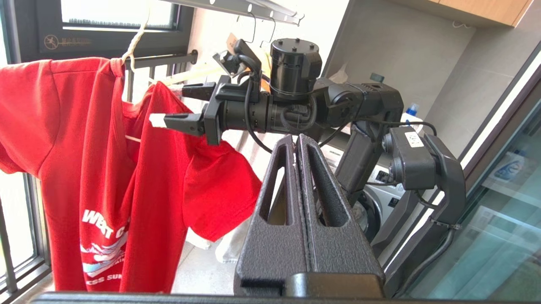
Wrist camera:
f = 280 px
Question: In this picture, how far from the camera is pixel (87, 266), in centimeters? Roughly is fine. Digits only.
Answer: 44

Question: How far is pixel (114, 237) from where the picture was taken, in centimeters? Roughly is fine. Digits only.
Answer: 43

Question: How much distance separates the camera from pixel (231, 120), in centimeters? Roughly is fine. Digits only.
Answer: 37

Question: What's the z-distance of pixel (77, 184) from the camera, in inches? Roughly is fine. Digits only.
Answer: 16

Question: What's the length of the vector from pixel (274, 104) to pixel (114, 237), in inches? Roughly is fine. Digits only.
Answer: 13

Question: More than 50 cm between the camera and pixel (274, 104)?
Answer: No.

